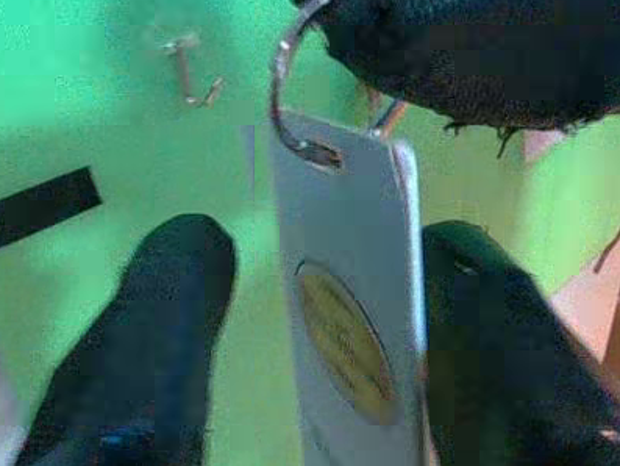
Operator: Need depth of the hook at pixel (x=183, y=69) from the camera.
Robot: Relative to the camera, the hook at pixel (x=183, y=69) sits at a depth of 247 millimeters.
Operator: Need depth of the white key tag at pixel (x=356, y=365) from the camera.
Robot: Relative to the camera, the white key tag at pixel (x=356, y=365) sits at a depth of 104 millimeters.
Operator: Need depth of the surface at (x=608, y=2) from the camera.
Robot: Relative to the camera, the surface at (x=608, y=2) sits at a depth of 72 millimeters.
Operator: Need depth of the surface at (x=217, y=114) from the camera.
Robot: Relative to the camera, the surface at (x=217, y=114) sits at a depth of 267 millimeters.
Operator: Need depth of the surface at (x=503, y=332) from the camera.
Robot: Relative to the camera, the surface at (x=503, y=332) sits at a depth of 74 millimeters.
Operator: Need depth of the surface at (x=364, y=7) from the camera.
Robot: Relative to the camera, the surface at (x=364, y=7) sits at a depth of 73 millimeters.
